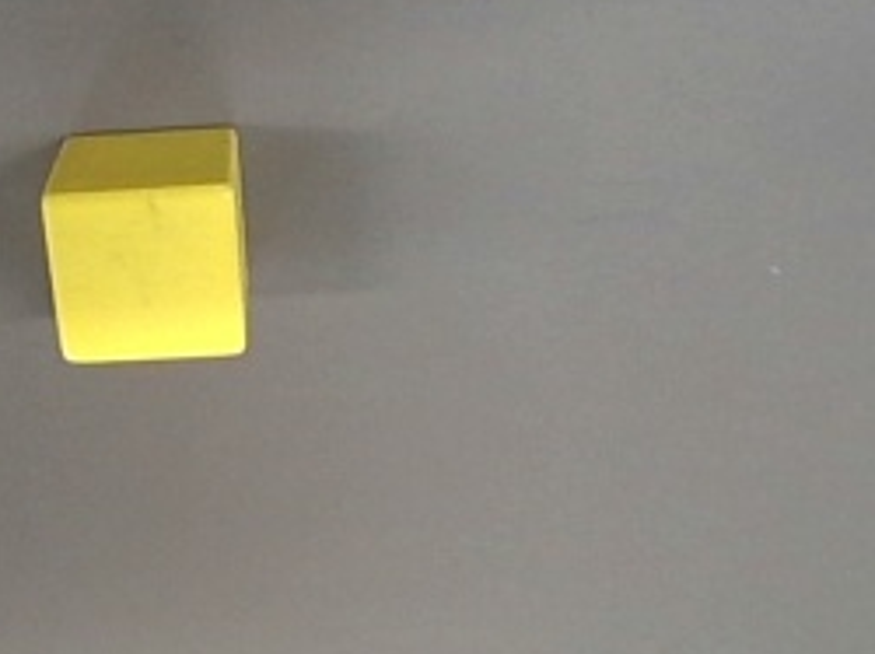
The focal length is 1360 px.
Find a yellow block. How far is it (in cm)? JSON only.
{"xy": [141, 201], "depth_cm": 33.8}
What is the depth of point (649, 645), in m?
0.455
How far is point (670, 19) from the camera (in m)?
0.371
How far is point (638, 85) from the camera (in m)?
0.378
